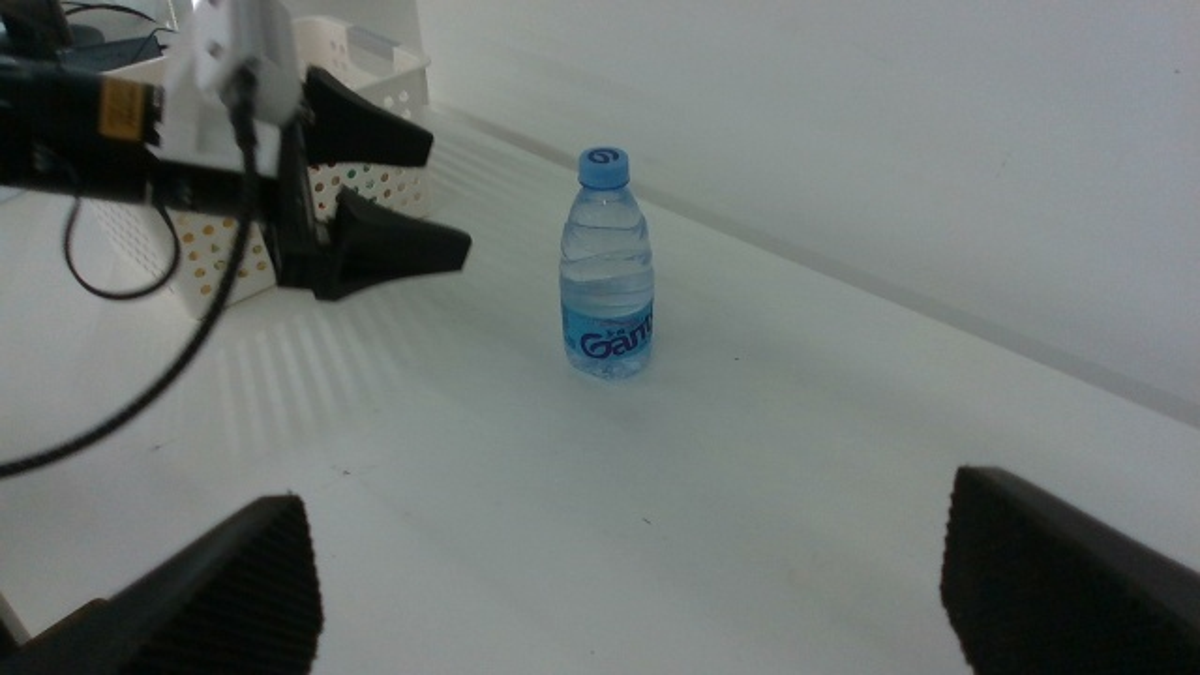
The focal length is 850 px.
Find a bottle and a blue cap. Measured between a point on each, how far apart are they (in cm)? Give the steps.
Bottle: at (606, 270), depth ≈ 55.5 cm
Blue cap: at (602, 160), depth ≈ 52.6 cm
Difference across the image ≈ 6.6 cm
Depth difference = 55.5 − 52.6 = 2.9 cm
Total distance = √(difference across the image² + depth difference²) = √(6.6² + 2.9²) = 7.2 cm
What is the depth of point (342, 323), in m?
0.665
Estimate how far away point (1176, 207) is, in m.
0.553
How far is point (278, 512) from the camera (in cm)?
11.3
